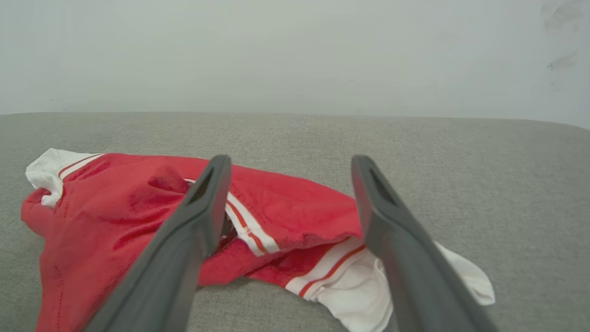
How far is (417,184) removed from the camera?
0.31 meters

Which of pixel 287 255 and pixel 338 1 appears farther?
pixel 338 1

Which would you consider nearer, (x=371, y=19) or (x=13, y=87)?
(x=371, y=19)

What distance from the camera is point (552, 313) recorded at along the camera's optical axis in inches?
8.09

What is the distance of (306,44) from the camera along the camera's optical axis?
1.869ft

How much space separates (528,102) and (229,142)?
22.48 inches

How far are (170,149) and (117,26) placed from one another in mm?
411

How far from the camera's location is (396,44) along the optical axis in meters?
0.55

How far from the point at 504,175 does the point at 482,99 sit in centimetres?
33.5

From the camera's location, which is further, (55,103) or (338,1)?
(55,103)

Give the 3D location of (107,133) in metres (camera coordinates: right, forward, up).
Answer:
(-0.271, 0.427, 0.047)

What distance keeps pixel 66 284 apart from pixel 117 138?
267mm

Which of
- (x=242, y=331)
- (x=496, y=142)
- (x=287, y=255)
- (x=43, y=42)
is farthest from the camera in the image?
(x=43, y=42)

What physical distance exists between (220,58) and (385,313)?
55.8cm

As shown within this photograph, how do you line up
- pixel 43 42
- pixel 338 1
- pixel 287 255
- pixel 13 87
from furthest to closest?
pixel 13 87 > pixel 43 42 > pixel 338 1 > pixel 287 255

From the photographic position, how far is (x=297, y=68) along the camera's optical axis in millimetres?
600

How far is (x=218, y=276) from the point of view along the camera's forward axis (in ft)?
0.71

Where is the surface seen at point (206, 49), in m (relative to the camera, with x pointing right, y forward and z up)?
(-0.181, 0.602, 0.239)

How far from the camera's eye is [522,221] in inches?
10.52

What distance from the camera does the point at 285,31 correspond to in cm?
56.0

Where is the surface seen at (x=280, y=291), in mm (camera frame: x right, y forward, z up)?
(-10, 224, -90)

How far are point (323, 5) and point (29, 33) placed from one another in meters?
0.67

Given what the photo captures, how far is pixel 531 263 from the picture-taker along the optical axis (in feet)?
0.77
